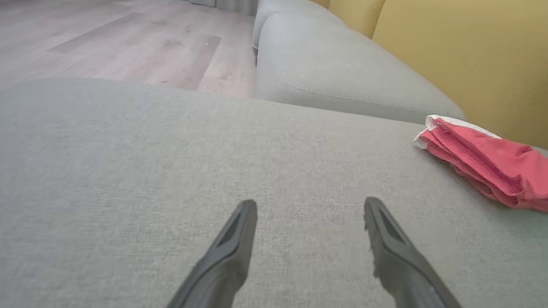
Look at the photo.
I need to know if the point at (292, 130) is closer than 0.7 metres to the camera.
Yep
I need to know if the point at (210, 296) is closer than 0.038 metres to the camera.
Nope
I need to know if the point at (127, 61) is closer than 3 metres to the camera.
Yep
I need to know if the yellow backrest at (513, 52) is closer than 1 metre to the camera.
Yep
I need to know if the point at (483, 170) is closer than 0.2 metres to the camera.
Nope
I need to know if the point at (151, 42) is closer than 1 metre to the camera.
Nope
